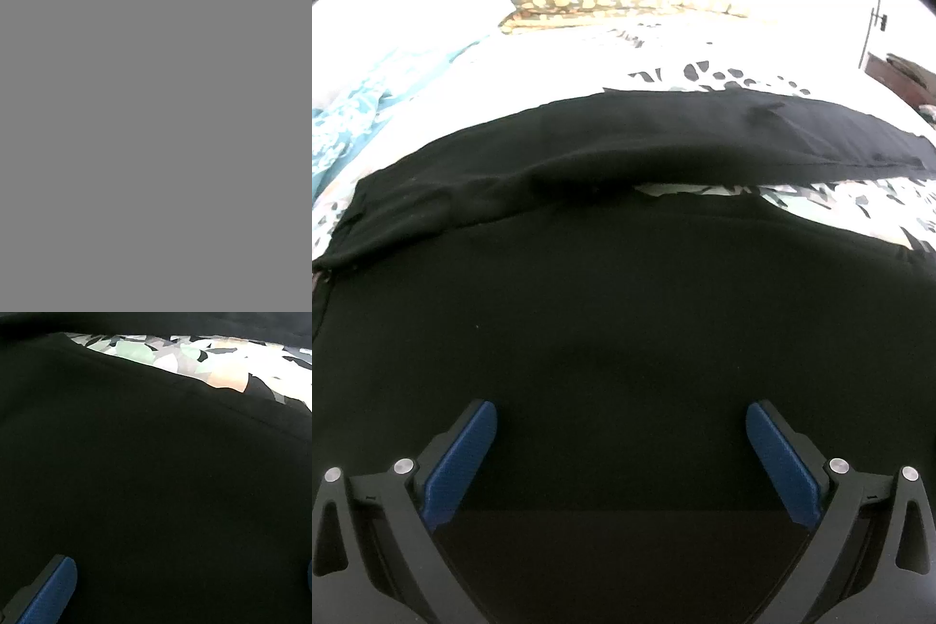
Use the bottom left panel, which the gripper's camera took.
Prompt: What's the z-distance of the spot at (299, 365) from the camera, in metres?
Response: 0.176 m

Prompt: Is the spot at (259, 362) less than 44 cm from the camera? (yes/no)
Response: yes

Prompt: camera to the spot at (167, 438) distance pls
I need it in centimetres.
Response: 13.7 cm

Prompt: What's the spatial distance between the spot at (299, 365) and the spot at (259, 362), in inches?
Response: 1.3 in

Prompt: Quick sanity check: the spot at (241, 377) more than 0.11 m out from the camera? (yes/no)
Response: yes

